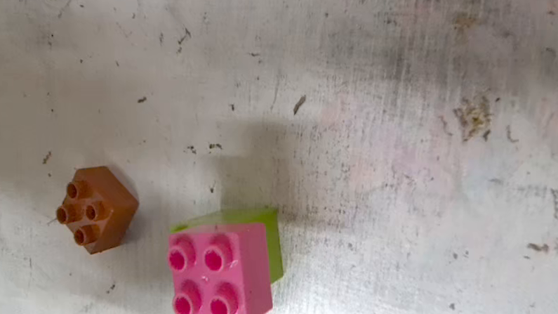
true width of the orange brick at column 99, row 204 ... 3.7 cm.
